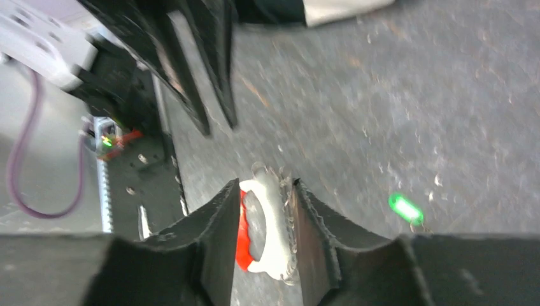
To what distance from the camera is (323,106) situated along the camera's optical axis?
0.446 m

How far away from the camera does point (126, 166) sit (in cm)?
44.2

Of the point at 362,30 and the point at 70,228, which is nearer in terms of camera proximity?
the point at 70,228

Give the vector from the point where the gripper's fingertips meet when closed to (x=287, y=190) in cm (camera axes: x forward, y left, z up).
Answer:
(25.3, -2.9, -3.7)

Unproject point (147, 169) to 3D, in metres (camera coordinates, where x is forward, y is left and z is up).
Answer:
(0.438, 0.193, -0.024)

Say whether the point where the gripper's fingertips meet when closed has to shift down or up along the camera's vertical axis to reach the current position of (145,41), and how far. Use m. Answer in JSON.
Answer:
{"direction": "up", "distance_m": 0.070}

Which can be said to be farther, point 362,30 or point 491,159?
point 362,30

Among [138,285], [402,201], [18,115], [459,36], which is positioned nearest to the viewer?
[138,285]

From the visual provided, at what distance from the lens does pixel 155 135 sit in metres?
0.455

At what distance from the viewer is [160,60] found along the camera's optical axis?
0.442ft

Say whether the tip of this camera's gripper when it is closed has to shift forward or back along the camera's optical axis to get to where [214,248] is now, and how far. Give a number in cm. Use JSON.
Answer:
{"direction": "back", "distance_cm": 6.8}

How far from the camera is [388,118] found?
0.424 m

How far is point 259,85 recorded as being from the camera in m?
0.476

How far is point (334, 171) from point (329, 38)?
0.250 m

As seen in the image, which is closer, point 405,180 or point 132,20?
point 132,20

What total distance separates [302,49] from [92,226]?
452 mm

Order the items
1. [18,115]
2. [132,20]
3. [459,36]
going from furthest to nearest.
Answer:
1. [18,115]
2. [459,36]
3. [132,20]

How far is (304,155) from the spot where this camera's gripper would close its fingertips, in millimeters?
276

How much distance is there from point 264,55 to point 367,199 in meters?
0.305

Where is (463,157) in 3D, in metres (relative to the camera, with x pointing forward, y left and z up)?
(0.388, -0.278, -0.005)

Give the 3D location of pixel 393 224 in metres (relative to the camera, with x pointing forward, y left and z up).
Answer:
(0.368, -0.168, -0.094)

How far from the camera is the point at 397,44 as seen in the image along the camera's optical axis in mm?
472

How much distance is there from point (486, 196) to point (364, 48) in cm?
29.3

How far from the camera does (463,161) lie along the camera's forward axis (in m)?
0.386

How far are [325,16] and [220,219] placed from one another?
0.487 meters

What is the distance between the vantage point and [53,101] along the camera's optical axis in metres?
0.521

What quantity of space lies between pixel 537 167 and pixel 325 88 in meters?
0.311
